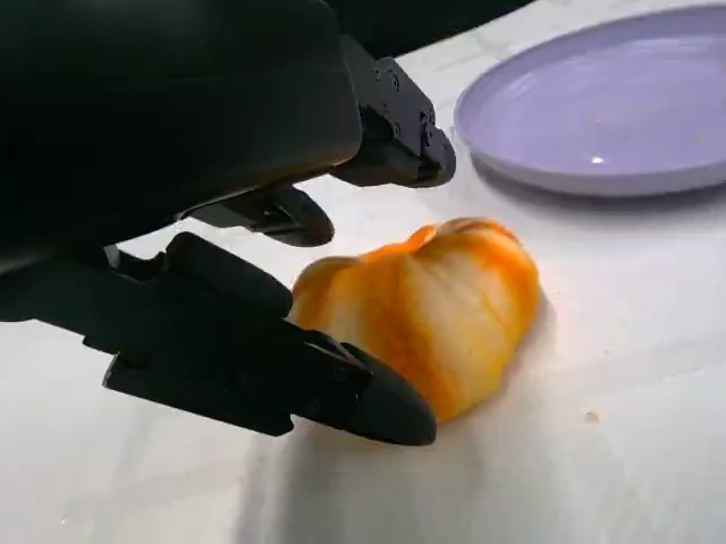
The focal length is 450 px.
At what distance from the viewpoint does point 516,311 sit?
0.509ft

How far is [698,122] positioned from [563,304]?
0.145m

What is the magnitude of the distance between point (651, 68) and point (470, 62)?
17.7cm

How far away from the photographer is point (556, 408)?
15.3 cm

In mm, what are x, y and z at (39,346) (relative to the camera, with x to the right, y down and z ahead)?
(-219, 48, 294)

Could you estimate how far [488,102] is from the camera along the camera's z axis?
1.017ft

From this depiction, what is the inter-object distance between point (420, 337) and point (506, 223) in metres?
0.116

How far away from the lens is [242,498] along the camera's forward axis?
6.51 inches

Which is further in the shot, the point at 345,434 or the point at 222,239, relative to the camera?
the point at 222,239

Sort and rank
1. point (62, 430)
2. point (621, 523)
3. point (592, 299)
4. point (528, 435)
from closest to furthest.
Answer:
point (621, 523)
point (528, 435)
point (592, 299)
point (62, 430)

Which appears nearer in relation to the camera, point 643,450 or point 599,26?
point 643,450

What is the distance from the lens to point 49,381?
260 millimetres

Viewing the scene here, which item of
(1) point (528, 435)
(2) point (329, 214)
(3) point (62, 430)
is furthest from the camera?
(2) point (329, 214)

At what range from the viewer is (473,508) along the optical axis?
0.138 meters

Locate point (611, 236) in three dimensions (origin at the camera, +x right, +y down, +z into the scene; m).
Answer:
(0.111, -0.017, 0.204)

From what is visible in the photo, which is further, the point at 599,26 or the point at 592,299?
the point at 599,26

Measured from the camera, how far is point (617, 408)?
0.146m

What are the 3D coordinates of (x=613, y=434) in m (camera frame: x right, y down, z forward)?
(0.078, 0.052, 0.141)

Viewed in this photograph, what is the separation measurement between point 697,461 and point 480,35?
1.524ft

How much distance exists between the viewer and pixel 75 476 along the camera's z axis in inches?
7.83

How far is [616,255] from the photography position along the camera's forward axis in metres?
0.195

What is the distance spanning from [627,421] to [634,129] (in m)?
0.184

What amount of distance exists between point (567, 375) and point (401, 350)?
0.214 feet
